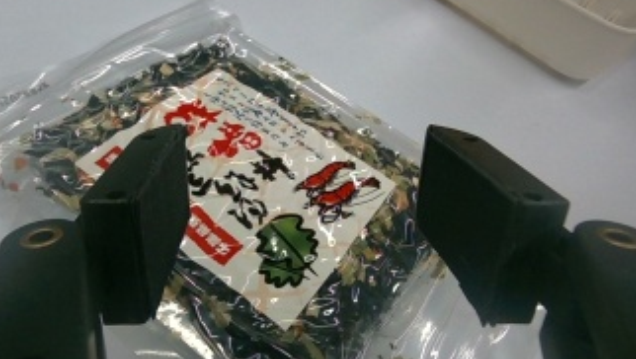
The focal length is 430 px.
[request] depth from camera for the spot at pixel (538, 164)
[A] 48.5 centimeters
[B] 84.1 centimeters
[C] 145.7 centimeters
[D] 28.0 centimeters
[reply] D
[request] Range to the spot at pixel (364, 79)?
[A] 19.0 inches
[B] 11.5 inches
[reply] B
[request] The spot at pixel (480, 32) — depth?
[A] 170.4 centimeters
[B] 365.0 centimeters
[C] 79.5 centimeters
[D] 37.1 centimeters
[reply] D
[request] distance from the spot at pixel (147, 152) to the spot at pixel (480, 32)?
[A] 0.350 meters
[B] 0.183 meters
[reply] A
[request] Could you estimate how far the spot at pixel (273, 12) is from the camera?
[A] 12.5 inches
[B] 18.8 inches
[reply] A
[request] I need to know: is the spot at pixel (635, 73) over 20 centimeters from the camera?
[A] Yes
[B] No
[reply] A
